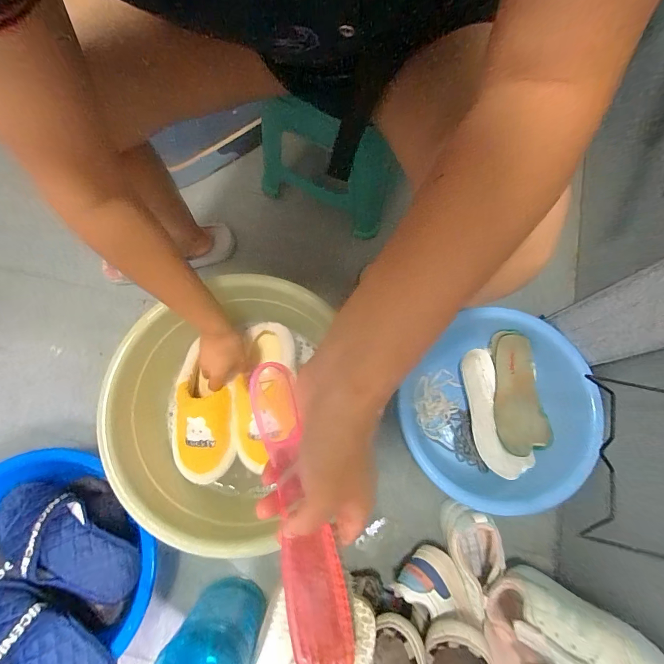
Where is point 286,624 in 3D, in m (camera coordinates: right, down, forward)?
(-0.066, 0.415, 0.478)

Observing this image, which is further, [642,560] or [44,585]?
[44,585]

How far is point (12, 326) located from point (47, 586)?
48.4 cm

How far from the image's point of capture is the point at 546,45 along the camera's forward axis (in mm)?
180

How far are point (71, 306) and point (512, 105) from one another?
0.807m

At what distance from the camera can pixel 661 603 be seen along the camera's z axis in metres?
0.417

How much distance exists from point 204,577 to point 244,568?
2.69 inches

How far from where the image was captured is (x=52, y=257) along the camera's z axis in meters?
0.706

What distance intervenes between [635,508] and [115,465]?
27.62 inches

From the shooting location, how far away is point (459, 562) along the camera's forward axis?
54.4cm

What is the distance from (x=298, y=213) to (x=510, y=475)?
2.208 ft

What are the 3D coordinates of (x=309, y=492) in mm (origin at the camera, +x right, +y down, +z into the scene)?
(-13, 90, 189)

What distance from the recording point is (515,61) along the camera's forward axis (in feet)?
0.620

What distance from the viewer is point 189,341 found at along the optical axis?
73.0cm

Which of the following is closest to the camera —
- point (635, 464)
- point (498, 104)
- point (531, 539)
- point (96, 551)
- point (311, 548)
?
point (498, 104)

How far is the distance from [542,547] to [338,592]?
0.599 meters

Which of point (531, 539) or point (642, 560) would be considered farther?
point (531, 539)

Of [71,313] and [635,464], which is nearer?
[635,464]

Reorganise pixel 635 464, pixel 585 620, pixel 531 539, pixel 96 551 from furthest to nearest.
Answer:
pixel 531 539, pixel 96 551, pixel 635 464, pixel 585 620

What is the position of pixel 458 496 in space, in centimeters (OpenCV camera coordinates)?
(20.8, 27.2, 56.3)

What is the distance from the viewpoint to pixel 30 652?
46.7 centimetres

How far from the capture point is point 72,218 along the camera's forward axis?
0.288m

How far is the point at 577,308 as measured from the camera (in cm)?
54.7
